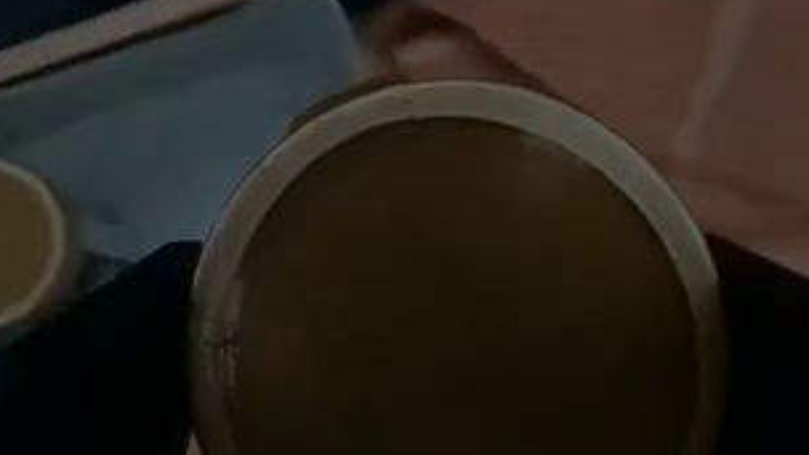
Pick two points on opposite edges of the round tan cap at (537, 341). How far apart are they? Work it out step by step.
Actual size ≈ 5.5 cm
Edge pixels: (190, 341), (725, 341)
Apparent size = 725 - 190 = 535 px
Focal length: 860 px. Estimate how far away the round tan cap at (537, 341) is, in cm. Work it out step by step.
Distance from the camera = focal length * actual size / apparent size = 860 * 5.5 / 535 = 8.8 cm
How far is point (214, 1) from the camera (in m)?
0.416
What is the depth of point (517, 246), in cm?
9.1
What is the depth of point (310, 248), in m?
0.092
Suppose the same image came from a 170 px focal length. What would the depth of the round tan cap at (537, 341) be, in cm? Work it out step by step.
Distance from the camera = focal length * actual size / apparent size = 170 * 5.5 / 535 = 1.7 cm
